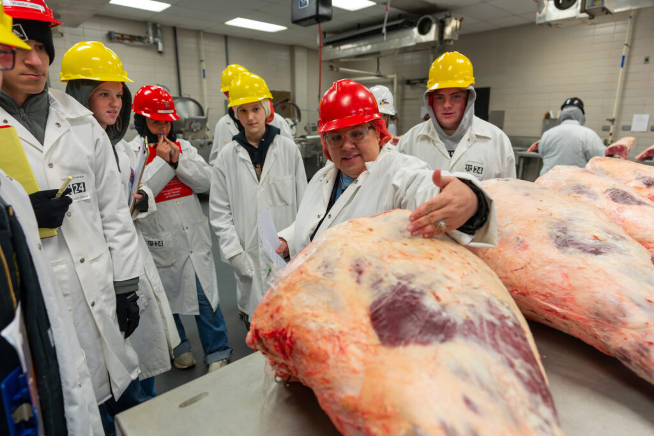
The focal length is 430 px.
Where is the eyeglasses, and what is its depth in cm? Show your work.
Pixel: (350, 135)
Edges: (325, 141), (370, 129)
Size in pixels = √((370 − 325)² + (141 − 129)²) = 47 px
True size ≈ 15.4 cm
Distance = focal length × true size ÷ size in pixels = 430 × 15.4 ÷ 47 = 140.9 cm
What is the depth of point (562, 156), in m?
3.499
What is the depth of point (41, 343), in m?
1.075
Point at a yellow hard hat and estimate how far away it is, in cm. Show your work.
Pixel: (92, 63)
Edges: (61, 59), (124, 69)
Size in pixels = √((124 − 61)² + (69 − 59)²) = 64 px
True size ≈ 25.8 cm
Distance = focal length × true size ÷ size in pixels = 430 × 25.8 ÷ 64 = 173.3 cm
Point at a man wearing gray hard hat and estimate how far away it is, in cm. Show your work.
Pixel: (570, 139)
Edges: (542, 174), (582, 102)
Size in pixels = √((582 − 542)² + (174 − 102)²) = 82 px
True size ≈ 66.9 cm
Distance = focal length × true size ÷ size in pixels = 430 × 66.9 ÷ 82 = 350.8 cm
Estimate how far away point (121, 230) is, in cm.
166.8
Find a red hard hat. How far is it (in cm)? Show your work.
Pixel: (349, 110)
Edges: (319, 105), (383, 117)
Size in pixels = √((383 − 319)² + (117 − 105)²) = 65 px
True size ≈ 21.0 cm
Distance = focal length × true size ÷ size in pixels = 430 × 21.0 ÷ 65 = 138.9 cm
